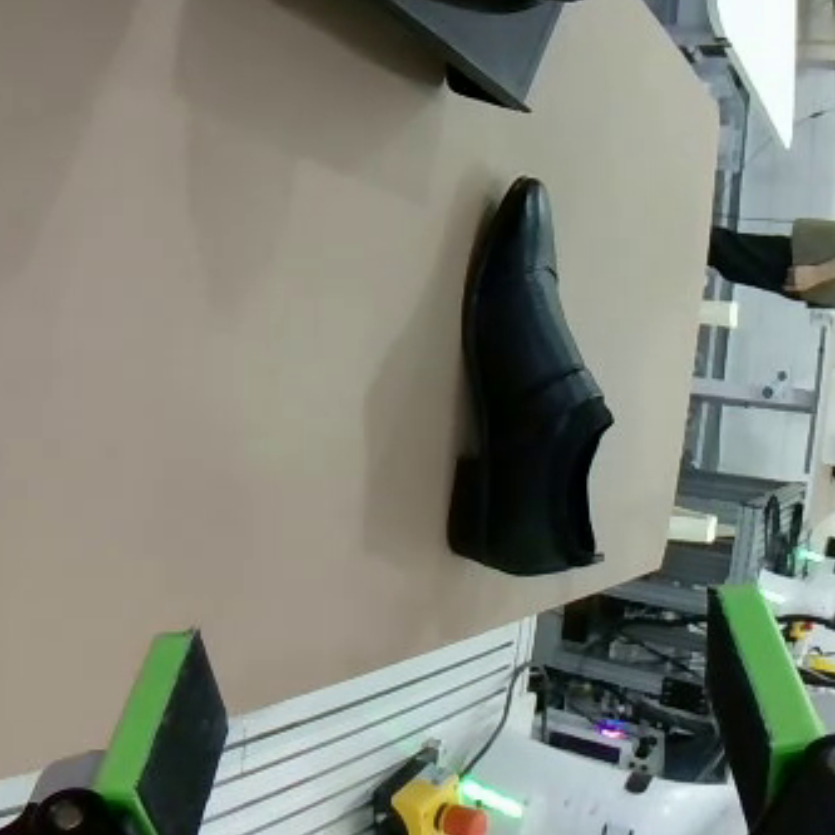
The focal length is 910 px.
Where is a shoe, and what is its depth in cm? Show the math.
Location: (520, 507)
Opposite edges: (523, 573), (547, 193)
Size in the image = √((547 - 523)² + (573 - 193)²) = 381 px
Actual size ≈ 26.6 cm
Depth = focal length · actual size / size in the image = 910 · 26.6 / 381 = 63.5 cm
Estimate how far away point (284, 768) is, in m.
0.72
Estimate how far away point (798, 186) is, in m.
4.18
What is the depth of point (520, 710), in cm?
110.1
